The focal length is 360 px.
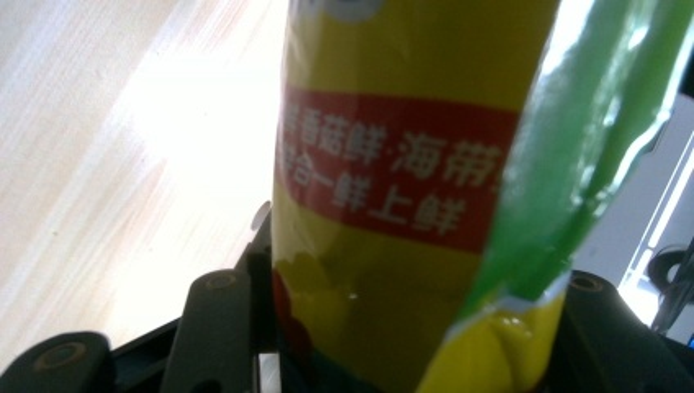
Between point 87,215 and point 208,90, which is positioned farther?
point 208,90

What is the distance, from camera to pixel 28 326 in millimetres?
221

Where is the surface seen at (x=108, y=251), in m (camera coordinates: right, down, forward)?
(-0.173, 0.040, 0.257)

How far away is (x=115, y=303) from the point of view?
11.62 inches

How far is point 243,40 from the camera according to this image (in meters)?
0.287

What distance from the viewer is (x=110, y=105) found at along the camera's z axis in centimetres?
20.1

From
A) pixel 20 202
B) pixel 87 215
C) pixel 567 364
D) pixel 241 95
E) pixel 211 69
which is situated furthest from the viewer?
pixel 241 95

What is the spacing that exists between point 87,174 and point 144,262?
12.3 cm

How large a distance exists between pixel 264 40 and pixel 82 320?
269mm

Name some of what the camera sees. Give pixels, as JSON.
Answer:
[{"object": "bag", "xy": [393, 203]}]

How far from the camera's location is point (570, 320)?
0.064m

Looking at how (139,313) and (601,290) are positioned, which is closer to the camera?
(601,290)

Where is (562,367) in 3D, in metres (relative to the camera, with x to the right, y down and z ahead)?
(0.038, 0.030, 0.063)

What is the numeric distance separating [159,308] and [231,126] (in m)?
0.206

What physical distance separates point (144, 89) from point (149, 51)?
0.023 m

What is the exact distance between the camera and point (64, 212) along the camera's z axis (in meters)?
0.206

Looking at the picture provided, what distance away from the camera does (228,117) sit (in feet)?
1.056

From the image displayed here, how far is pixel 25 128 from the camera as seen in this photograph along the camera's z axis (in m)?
0.164
